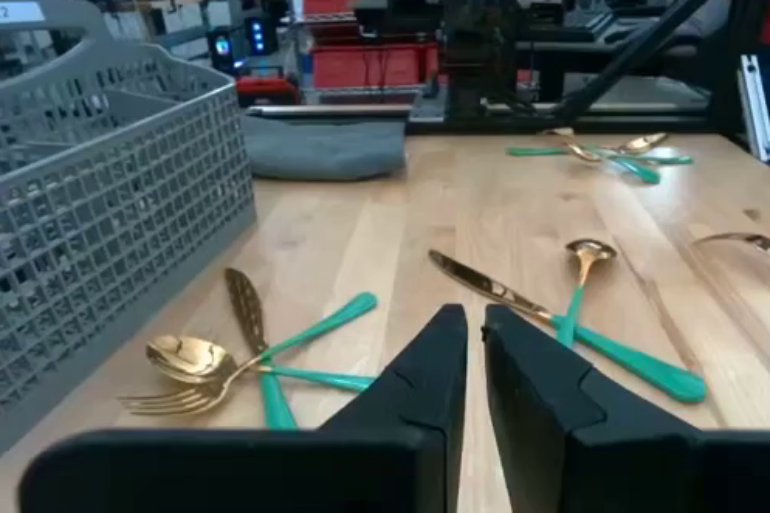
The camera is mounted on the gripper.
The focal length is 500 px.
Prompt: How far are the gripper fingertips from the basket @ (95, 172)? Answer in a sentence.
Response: The gap between the jaw tips and the basket @ (95, 172) is about 29.0 centimeters.

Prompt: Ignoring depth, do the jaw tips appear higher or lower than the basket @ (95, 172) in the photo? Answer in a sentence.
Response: In the photo, the jaw tips appear lower than the basket @ (95, 172).

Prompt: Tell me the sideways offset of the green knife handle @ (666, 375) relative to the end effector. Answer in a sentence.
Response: To line the gripper up with the green knife handle @ (666, 375), it needs to move 12.5 centimeters right.

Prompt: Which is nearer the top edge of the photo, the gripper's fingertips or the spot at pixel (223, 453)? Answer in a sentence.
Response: The gripper's fingertips are nearer the top of the photo than the spot at pixel (223, 453).

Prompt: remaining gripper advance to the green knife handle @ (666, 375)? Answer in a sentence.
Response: Projected onto the approach axis, the distance from the fingertips to the green knife handle @ (666, 375) comes to 15.2 centimeters.

